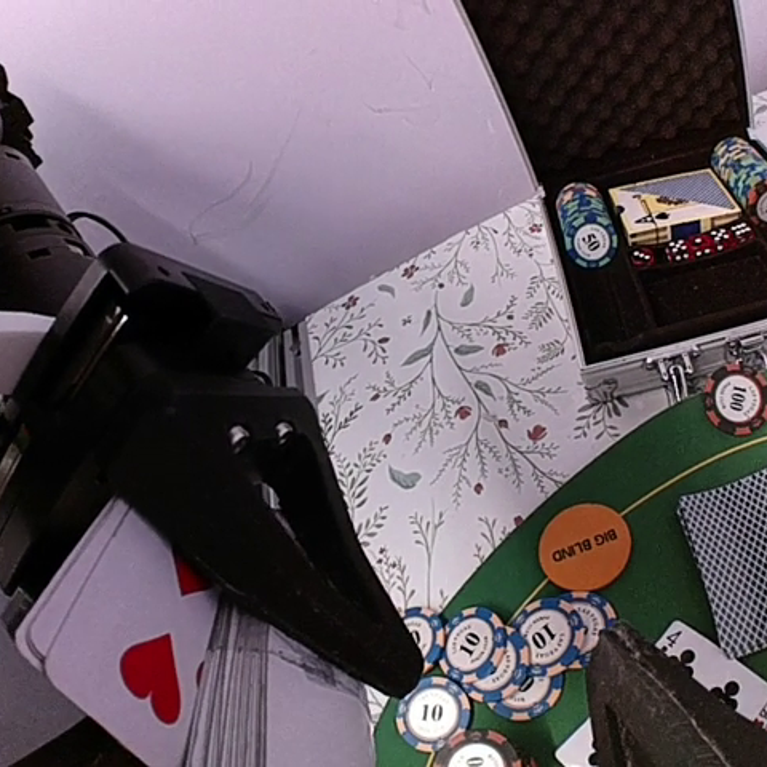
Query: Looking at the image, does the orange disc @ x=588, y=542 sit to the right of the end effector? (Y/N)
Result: Y
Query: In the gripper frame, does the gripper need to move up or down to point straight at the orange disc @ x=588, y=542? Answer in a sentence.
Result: In the gripper frame, pointing straight at the orange disc @ x=588, y=542 requires the gripper to move down.
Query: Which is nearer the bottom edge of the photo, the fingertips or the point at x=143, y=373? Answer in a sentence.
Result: The fingertips are nearer the bottom of the photo than the point at x=143, y=373.
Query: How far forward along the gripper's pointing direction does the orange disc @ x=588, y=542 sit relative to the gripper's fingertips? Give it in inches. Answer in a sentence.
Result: The fingertips would come level with the orange disc @ x=588, y=542 after a forward move of 5.4 inches.
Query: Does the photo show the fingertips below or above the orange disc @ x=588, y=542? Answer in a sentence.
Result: The fingertips appear below the orange disc @ x=588, y=542 in the photo.
